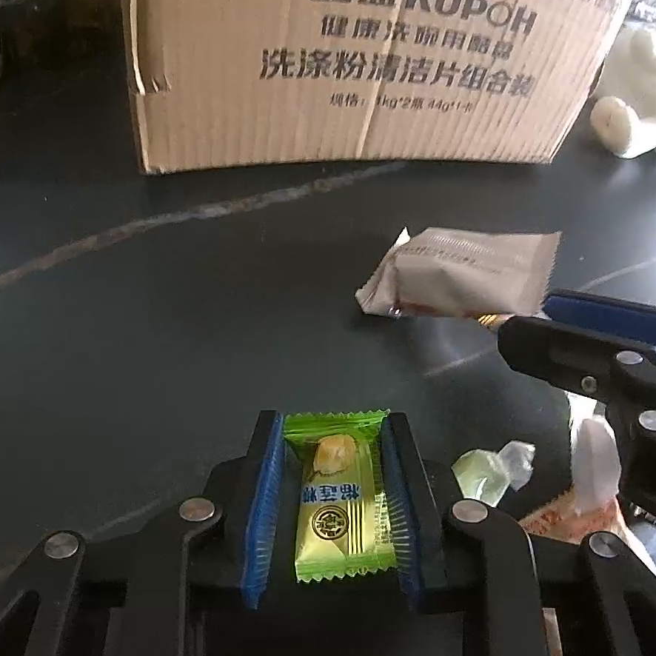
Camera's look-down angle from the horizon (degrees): 58
